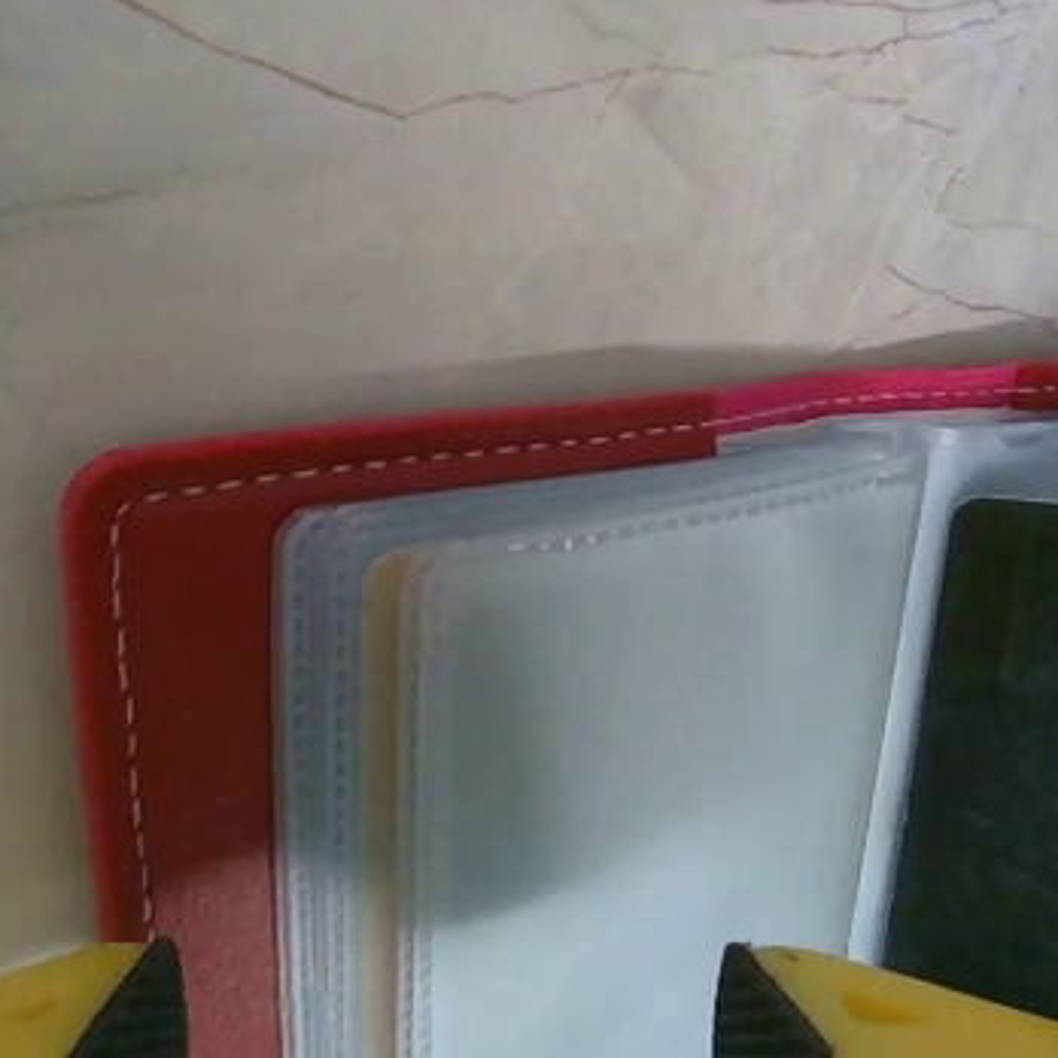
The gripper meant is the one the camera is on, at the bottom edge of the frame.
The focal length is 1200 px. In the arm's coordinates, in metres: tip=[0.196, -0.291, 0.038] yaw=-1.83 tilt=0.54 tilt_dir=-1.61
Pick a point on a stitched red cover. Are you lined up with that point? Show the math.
Stitched red cover: at (171, 524)
Where the gripper would land: (388, 935)
Offset right in the picture ≈ -0.013 m
Offset up in the picture ≈ 0.036 m
Picture right, in the arm's axes = (cos(yaw), sin(yaw)) = (cos(-1.83), sin(-1.83)) = (-0.256, -0.967)
Picture up, in the arm's axes = (-sin(yaw), cos(yaw)) = (0.967, -0.256)
Move = offset right · picture right + offset up · picture up = -0.013 · (-0.256, -0.967) + 0.036 · (0.967, -0.256) = (0.038, 0.003) m
Target = tip + move = (0.196, -0.291) + (0.038, 0.003) = (0.234, -0.288) m
Length of the move = √(0.038² + 0.003²) = 0.038 m
Lined up (within 0.02 m)? 0.038 ≥ 0.02, so no
